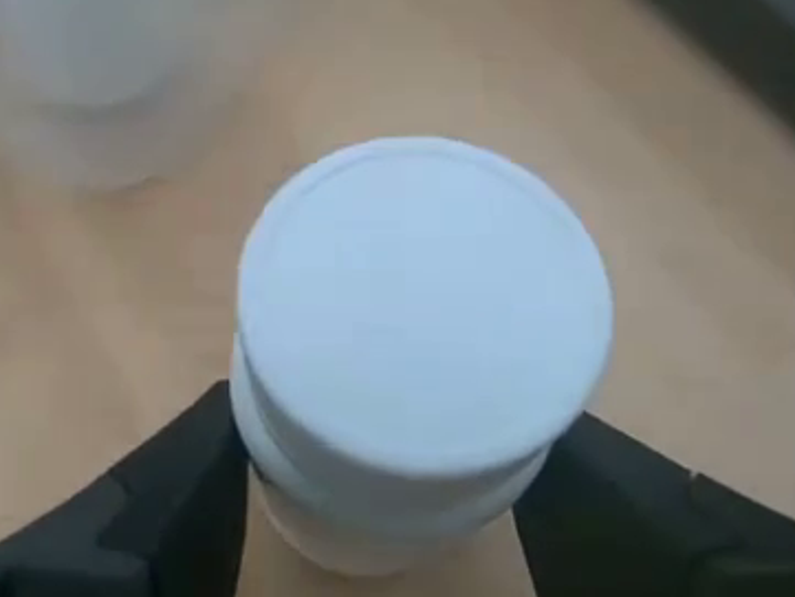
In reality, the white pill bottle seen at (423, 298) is 4 centimeters wide.
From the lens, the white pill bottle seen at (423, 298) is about 7 centimeters away.
